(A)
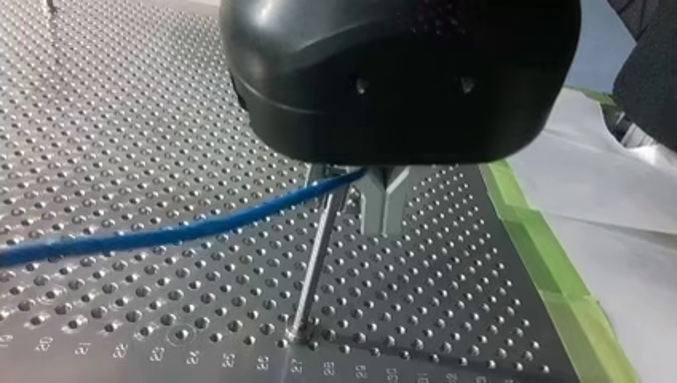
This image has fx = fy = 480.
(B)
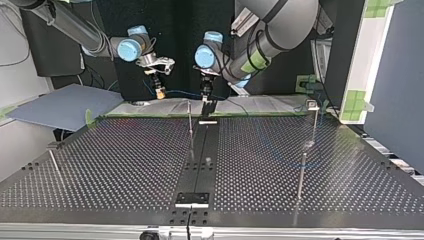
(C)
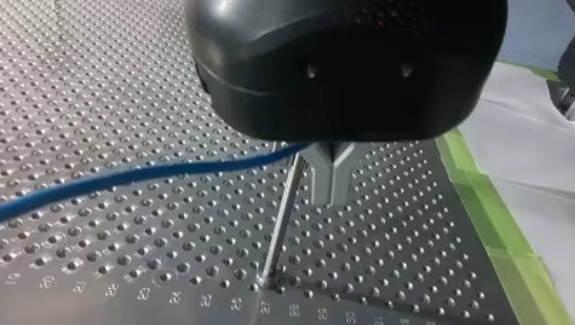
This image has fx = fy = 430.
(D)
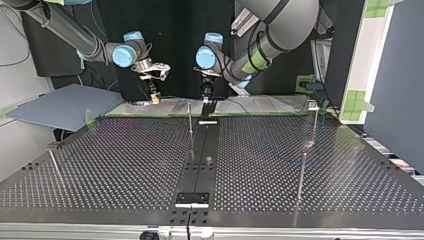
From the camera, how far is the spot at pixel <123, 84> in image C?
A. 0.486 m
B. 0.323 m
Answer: A
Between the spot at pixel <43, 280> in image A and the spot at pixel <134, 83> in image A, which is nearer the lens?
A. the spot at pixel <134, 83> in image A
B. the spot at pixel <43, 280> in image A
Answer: B
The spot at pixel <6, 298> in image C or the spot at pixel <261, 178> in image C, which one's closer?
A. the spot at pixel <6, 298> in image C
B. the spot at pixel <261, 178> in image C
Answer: A
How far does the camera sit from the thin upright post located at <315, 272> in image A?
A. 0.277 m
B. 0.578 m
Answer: A
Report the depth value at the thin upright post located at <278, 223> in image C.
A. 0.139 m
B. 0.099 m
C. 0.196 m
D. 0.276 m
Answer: D
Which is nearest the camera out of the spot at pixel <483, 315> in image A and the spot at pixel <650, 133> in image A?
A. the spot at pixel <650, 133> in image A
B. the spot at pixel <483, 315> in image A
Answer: B
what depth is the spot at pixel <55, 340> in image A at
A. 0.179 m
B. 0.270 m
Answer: B
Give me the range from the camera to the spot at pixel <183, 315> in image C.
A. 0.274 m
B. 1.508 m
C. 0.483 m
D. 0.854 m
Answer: A
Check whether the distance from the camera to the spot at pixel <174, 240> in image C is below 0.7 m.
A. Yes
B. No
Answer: A
